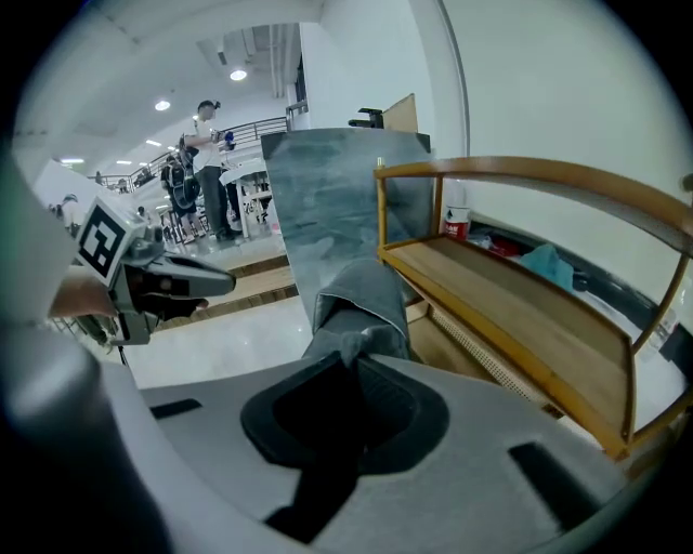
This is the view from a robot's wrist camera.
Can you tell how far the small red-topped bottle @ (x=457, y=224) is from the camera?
roughly 20.3 inches
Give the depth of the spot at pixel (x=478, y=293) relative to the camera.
roughly 11.8 inches
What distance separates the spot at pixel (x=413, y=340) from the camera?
roughly 25.7 inches
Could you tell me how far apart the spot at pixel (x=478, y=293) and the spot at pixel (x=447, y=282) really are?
roughly 2.9 inches
